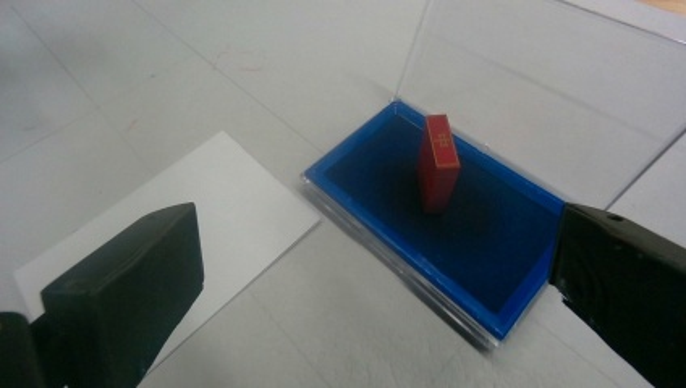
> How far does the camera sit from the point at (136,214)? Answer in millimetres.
Looks like 219mm.
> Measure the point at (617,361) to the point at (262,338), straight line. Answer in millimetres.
165mm
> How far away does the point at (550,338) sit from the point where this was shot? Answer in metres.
0.165m.
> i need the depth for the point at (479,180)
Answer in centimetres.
Somewhere near 19.7cm.
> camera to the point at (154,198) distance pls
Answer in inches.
8.9in from the camera.
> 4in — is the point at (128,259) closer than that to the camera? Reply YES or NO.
YES
